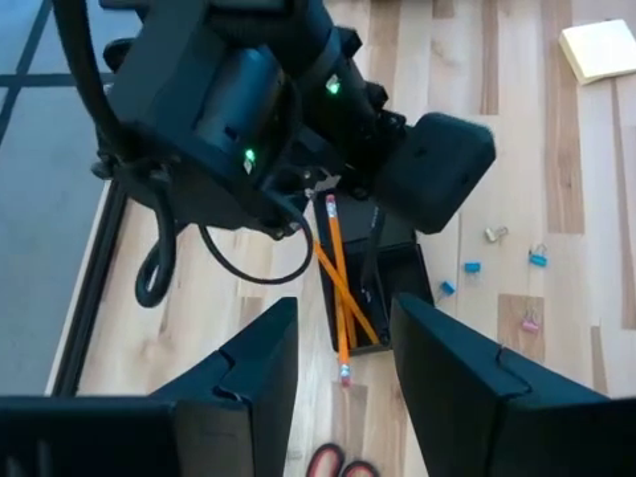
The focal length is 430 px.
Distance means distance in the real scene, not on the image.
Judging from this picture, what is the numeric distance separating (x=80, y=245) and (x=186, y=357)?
1.319m

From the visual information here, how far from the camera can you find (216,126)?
0.153m

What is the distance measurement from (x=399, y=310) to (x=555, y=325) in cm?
42.8

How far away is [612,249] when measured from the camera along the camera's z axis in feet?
1.526

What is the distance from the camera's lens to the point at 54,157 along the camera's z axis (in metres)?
1.751

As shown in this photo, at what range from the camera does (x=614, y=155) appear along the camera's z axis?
19.56 inches

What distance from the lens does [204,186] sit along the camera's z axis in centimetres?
15.6

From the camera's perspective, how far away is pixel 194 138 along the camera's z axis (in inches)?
5.76

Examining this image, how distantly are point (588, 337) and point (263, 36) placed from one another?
1.471 feet

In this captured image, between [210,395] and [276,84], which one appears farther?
[276,84]

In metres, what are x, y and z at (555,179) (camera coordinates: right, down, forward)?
(0.274, -0.068, 0.500)

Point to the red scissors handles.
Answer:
(337, 463)

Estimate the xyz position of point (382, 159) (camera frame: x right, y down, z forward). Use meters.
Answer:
(0.036, -0.044, 0.241)

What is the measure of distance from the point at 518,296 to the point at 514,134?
7.85 inches

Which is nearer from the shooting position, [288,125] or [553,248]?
[288,125]

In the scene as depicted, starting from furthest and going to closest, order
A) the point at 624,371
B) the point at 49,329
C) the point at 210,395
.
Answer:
the point at 49,329, the point at 624,371, the point at 210,395

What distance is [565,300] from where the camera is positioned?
0.458 metres

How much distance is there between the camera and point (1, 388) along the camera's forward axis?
1463 millimetres
